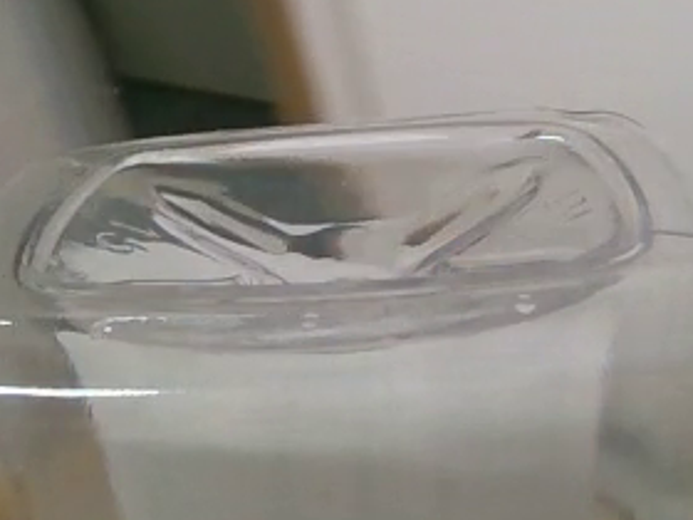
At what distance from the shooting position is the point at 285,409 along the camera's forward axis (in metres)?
0.07

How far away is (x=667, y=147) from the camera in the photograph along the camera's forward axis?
615 mm

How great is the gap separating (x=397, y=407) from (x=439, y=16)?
64.8 centimetres

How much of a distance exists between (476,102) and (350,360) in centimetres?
65.9

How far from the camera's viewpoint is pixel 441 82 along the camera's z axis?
72.0 centimetres

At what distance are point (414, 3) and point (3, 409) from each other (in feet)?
2.17

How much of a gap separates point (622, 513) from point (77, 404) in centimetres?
3.6

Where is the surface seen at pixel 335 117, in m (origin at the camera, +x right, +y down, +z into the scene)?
(-0.009, -0.123, 0.836)

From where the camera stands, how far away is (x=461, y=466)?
0.210ft

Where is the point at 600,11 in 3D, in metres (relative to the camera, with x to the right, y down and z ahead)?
(0.157, -0.154, 0.589)

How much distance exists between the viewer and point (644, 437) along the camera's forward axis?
0.209 feet

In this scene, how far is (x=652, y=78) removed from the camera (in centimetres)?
59.2

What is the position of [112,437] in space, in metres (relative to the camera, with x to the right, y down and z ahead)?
(-0.015, 0.012, 0.066)

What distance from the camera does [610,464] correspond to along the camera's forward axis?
0.06 m

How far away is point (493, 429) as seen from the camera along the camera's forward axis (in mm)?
64

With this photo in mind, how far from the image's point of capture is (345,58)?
782mm
